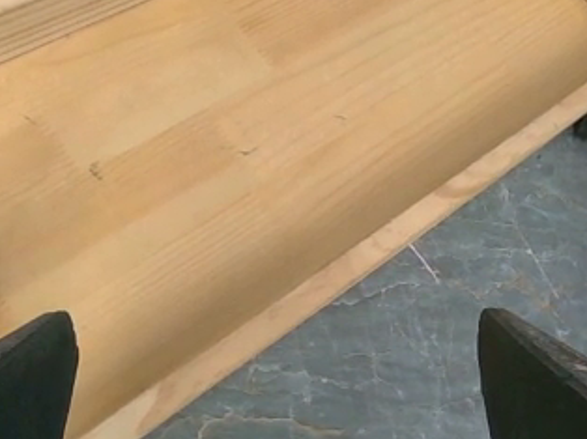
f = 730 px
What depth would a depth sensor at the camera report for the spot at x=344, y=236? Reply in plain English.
The distance between the lens and the spot at x=344, y=236 is 44.7 cm.
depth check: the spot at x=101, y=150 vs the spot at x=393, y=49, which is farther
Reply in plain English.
Comparing how far the spot at x=101, y=150 and the spot at x=393, y=49 are from the camera, the farther is the spot at x=393, y=49.
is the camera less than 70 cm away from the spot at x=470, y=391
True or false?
true
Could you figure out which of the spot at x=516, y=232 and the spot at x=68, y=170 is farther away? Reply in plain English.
Between the spot at x=516, y=232 and the spot at x=68, y=170, the more distant from the lens is the spot at x=516, y=232.
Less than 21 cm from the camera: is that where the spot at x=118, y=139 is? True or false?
false
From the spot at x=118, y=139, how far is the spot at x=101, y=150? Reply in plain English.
The spot at x=101, y=150 lies at a distance from the spot at x=118, y=139 of about 1.2 cm.
